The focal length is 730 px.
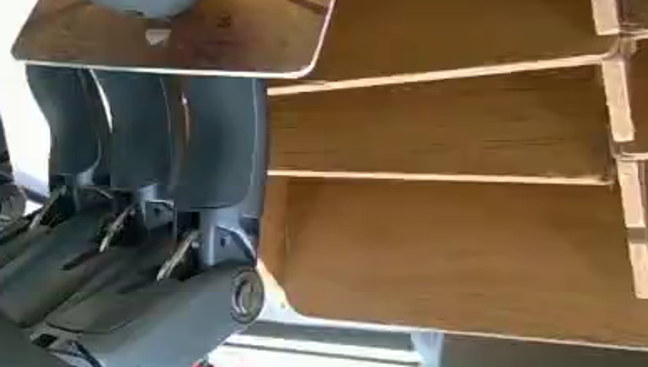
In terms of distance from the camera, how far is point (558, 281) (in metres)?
0.197

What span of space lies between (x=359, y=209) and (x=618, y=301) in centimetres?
7.2

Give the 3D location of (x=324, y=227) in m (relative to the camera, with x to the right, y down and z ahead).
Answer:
(-0.001, 0.013, 0.226)

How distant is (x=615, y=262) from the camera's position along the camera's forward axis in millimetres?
195

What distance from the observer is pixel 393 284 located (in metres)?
0.212

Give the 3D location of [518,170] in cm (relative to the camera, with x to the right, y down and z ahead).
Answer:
(4.0, -0.3, 16.3)

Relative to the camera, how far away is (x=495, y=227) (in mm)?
208

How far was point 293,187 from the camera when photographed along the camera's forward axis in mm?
233

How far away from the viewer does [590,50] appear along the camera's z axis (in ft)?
0.428

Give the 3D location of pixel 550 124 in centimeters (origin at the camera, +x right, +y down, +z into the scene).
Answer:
(4.8, -1.3, 16.5)

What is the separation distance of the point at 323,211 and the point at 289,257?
18 mm

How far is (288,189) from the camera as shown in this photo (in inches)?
9.14

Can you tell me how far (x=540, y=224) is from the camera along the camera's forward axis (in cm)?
20.5

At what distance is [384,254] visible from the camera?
0.216 metres
